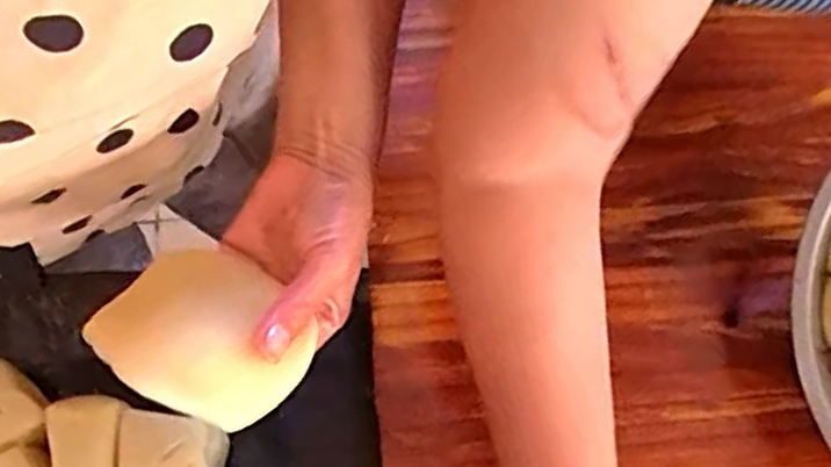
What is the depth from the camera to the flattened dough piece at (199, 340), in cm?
40.8
